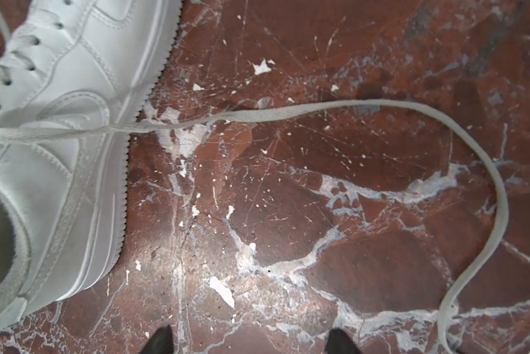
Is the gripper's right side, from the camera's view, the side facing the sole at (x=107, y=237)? No.
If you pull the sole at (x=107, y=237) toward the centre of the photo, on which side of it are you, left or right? Right.
